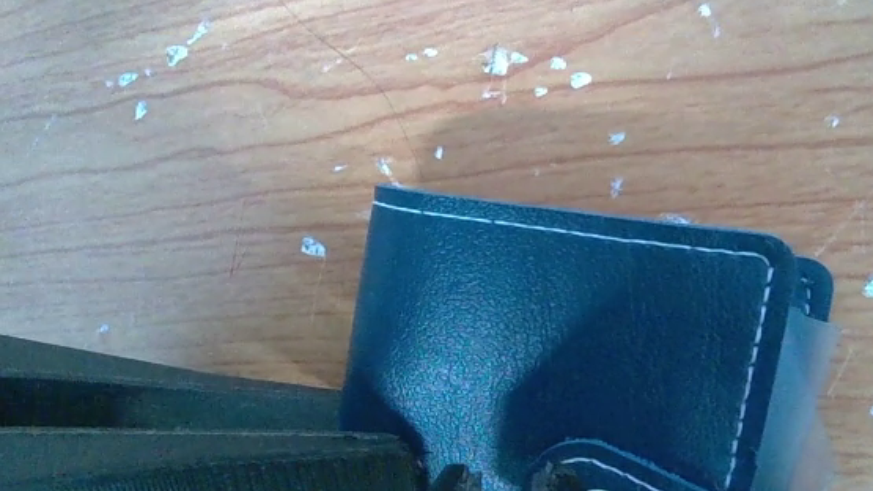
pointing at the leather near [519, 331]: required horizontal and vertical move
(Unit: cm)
0.1 centimeters to the right, 2.0 centimeters up
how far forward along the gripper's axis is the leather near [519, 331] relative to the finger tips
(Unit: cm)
around 1.5 centimeters
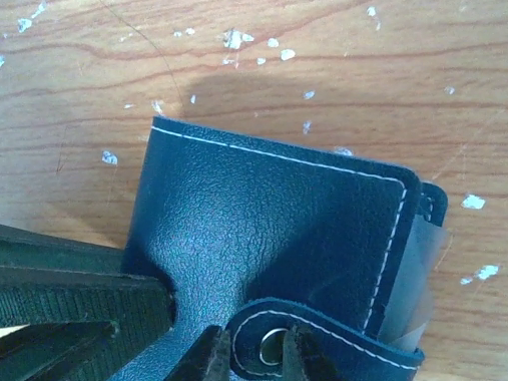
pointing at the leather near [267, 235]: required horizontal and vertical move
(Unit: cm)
0.1 centimeters to the right, 2.3 centimeters up
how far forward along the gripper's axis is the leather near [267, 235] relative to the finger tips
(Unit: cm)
around 1.3 centimeters
